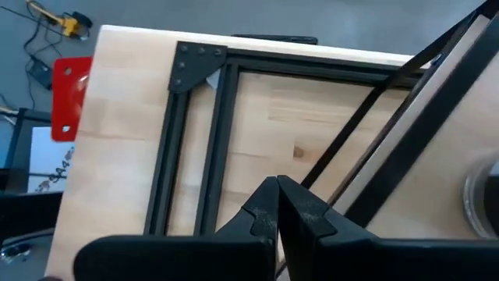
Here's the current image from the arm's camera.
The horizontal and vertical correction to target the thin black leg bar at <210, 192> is 56 millimetres left and 95 millimetres down.
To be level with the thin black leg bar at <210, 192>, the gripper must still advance 152 millimetres.
